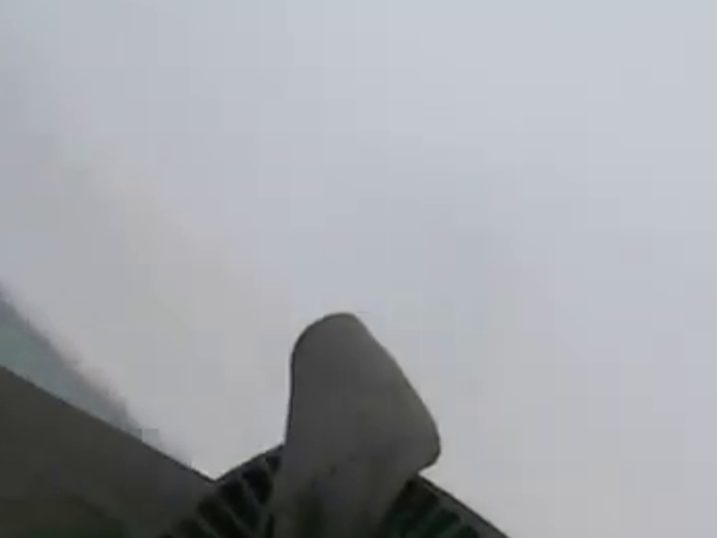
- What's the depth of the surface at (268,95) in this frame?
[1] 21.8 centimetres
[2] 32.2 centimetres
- 2
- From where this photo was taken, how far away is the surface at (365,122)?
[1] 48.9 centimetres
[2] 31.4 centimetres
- 2
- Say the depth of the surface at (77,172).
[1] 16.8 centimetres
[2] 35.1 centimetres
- 2
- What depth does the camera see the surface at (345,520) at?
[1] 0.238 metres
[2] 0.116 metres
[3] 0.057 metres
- 2
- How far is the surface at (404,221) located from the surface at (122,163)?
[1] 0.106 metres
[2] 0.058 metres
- 1
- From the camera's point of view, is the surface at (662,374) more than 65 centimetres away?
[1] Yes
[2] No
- 2
